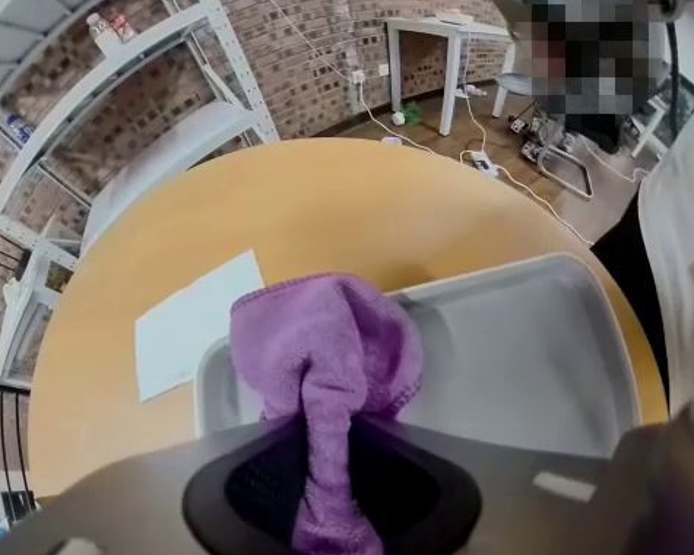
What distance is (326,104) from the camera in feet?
4.393

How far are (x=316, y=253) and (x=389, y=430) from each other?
131mm

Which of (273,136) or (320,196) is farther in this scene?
(273,136)

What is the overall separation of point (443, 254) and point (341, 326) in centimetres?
10.3

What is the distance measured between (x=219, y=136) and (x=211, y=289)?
79.3 cm

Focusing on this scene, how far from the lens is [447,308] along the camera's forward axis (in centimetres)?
12.1

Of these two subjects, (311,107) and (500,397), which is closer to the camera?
(500,397)

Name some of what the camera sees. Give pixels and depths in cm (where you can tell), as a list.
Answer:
- cloth (325,362): 8.6 cm
- tray (536,362)

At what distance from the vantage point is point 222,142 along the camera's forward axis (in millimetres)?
681

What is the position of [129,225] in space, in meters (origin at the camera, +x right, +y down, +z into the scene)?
(-0.338, -0.096, 0.253)

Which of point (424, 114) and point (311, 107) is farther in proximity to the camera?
point (424, 114)

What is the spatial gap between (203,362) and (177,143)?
3.488ft

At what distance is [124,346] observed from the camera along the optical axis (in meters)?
0.152

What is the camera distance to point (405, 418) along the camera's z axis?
98 millimetres

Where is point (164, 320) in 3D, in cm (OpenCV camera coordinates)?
(-16.7, 3.6, 15.9)

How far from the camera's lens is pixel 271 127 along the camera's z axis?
76.0cm

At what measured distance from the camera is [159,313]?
16.4 cm

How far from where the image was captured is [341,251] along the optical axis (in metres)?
0.168
